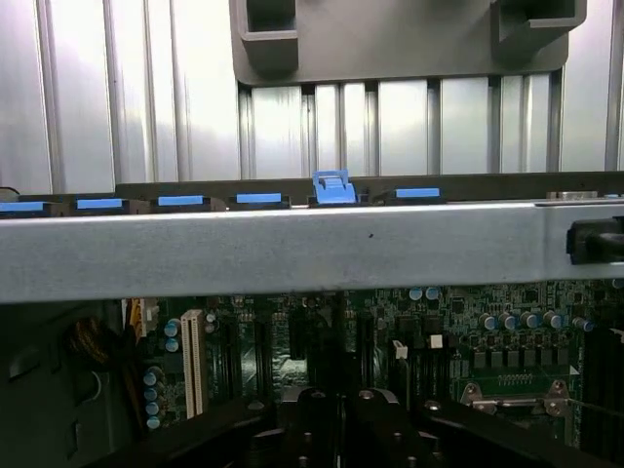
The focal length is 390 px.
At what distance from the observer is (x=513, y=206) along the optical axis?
79 millimetres

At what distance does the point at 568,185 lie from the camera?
231 mm

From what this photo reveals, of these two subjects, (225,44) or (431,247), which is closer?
(431,247)

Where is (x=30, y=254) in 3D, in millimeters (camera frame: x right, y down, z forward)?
(-55, 3, 75)

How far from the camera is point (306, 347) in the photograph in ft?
0.760

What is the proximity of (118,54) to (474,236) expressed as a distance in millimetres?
241

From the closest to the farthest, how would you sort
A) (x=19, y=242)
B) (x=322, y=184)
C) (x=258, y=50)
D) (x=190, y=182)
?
(x=19, y=242) → (x=322, y=184) → (x=258, y=50) → (x=190, y=182)

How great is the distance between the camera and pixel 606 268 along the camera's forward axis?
82mm

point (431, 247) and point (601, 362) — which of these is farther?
point (601, 362)

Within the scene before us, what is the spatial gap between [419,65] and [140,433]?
280 millimetres

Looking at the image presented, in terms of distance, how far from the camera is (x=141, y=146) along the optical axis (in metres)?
0.236

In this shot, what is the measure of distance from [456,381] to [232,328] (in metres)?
0.142

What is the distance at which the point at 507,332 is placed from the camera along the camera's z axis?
0.773 ft

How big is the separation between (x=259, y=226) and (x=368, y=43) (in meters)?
0.200

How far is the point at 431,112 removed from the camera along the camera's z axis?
0.243 m

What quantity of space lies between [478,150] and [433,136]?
30 millimetres

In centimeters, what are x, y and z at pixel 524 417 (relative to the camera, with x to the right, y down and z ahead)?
(13.4, 11.3, 23.9)

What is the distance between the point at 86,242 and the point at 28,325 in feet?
0.338

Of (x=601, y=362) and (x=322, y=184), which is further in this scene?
(x=601, y=362)

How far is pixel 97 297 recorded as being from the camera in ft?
0.252

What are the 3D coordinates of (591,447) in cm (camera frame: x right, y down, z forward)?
(18.0, 13.3, 24.3)

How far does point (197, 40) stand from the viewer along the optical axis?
0.232 m

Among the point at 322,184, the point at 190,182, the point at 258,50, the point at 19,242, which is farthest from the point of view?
the point at 190,182
